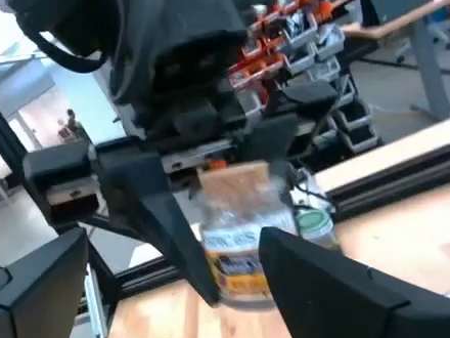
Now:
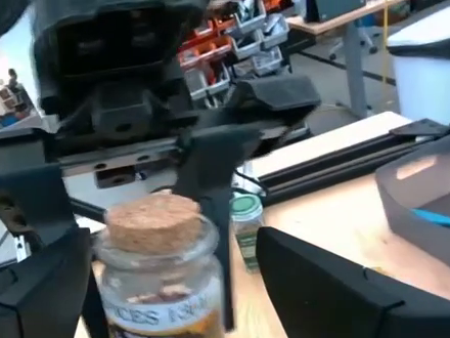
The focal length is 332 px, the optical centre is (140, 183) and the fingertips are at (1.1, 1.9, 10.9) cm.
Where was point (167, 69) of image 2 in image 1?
[220, 83]
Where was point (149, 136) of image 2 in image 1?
[212, 137]
